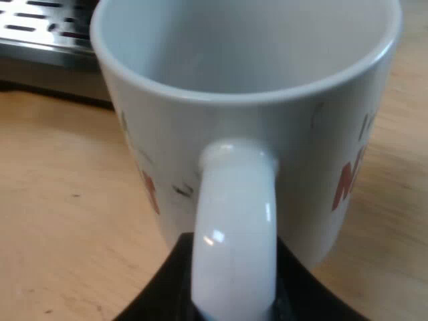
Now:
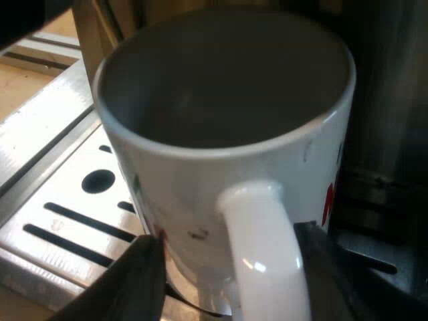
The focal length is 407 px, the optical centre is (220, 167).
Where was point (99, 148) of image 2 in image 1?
out of view
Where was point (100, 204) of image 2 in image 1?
out of view
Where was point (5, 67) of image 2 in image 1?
out of view
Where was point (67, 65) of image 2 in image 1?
out of view
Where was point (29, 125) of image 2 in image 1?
out of view
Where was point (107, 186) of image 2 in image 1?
out of view
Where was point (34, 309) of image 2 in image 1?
out of view
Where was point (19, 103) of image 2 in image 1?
out of view
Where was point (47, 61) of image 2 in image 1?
out of view
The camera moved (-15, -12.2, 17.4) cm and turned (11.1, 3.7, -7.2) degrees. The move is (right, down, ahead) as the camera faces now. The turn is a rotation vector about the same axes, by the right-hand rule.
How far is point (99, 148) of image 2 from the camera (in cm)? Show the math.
Match in image 1: out of view, so can't triangulate
Estimated depth: about 25.9 cm
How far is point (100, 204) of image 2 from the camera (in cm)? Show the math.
Match in image 1: out of view, so can't triangulate
Estimated depth: about 22.6 cm
